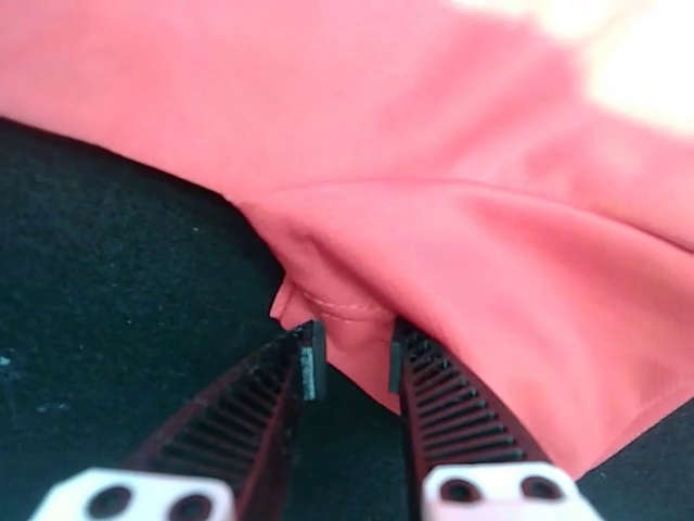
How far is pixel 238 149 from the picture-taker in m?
0.125

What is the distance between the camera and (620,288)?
0.439 ft

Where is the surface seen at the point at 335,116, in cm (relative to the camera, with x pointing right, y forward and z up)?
(-0.2, 12.4, 3.4)

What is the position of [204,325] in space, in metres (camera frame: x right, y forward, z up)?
(-0.041, 0.148, -0.022)

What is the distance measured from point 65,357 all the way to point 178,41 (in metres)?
0.101

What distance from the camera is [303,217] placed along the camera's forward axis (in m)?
0.123

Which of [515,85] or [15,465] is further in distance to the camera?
[15,465]

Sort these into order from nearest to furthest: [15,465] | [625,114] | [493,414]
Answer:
[493,414], [625,114], [15,465]

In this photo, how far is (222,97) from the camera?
12.3 centimetres

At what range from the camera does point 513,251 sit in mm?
132

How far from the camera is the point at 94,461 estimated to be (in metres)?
0.169

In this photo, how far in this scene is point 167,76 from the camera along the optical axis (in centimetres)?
12.2

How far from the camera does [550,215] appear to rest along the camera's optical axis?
0.127 m

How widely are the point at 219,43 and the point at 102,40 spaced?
1.09 inches

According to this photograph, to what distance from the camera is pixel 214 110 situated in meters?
0.124

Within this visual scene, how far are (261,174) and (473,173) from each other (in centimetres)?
5.4

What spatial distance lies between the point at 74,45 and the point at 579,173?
127 mm

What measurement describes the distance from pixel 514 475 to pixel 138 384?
122 mm

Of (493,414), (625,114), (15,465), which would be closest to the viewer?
(493,414)

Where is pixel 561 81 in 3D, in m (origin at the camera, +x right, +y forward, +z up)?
(0.053, 0.120, 0.041)

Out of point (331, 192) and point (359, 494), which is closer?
point (331, 192)

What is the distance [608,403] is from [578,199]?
6.3 cm
